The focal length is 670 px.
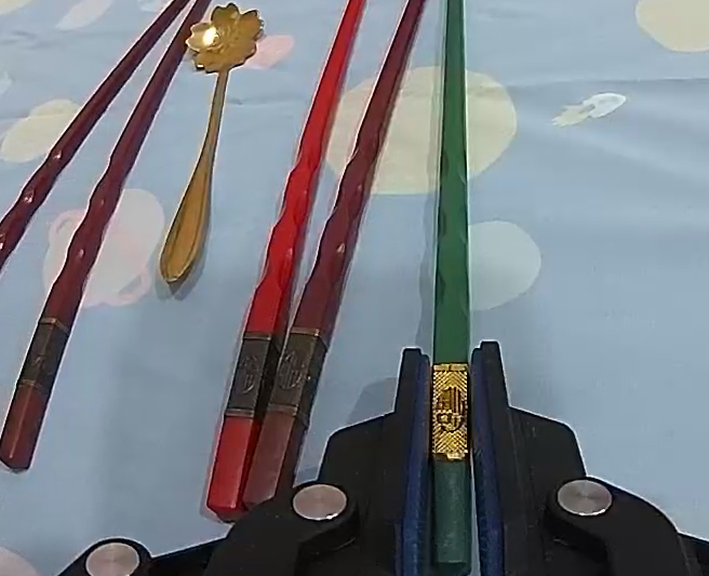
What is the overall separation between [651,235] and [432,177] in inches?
2.19

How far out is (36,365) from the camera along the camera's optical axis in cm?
15.9

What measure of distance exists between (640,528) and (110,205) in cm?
16.9

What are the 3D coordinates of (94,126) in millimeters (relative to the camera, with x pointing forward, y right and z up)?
(220, -93, 54)

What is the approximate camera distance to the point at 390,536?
0.250 ft

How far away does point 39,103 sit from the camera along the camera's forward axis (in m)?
0.243

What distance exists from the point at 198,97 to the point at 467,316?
5.02 inches

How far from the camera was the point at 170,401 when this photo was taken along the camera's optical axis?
0.481 ft

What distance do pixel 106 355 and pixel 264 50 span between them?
11.9 centimetres

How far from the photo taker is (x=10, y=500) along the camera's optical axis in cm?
14.1

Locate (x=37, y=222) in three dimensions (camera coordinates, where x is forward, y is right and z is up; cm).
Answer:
(19.8, -10.2, 1.8)

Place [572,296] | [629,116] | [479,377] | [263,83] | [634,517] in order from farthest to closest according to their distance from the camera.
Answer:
[263,83] → [629,116] → [572,296] → [479,377] → [634,517]

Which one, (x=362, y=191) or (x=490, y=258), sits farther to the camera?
(x=362, y=191)

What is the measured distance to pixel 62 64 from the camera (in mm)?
257

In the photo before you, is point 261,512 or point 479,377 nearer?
point 261,512

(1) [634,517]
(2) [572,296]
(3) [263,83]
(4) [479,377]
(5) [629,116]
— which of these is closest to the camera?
(1) [634,517]

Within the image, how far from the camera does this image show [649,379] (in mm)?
120

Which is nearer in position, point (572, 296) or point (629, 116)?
point (572, 296)

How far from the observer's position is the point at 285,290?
15.3 centimetres

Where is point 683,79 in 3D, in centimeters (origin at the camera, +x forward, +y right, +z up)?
(16.1, 9.0, 5.6)

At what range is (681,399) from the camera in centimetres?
11.6

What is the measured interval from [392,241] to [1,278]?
12.3 cm

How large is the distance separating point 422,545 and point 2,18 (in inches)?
14.11
